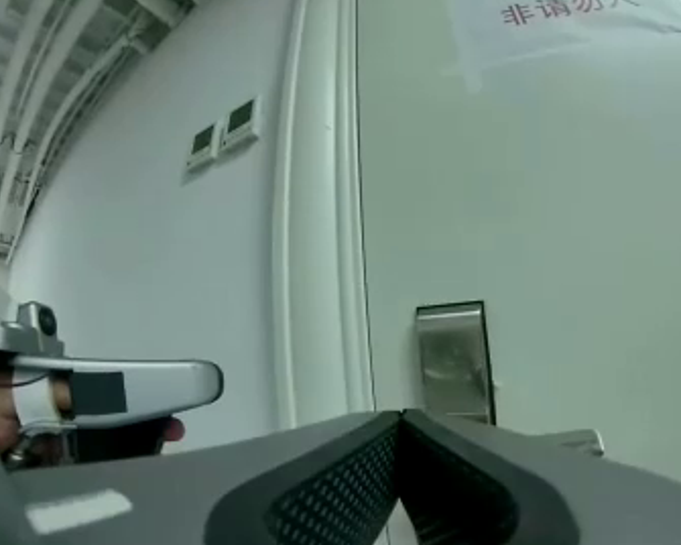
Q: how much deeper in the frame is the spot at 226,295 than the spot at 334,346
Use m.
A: 0.125 metres
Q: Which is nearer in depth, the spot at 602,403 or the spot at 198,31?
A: the spot at 602,403
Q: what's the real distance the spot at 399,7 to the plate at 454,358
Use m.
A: 0.500 metres
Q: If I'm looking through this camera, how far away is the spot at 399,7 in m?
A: 0.374 metres
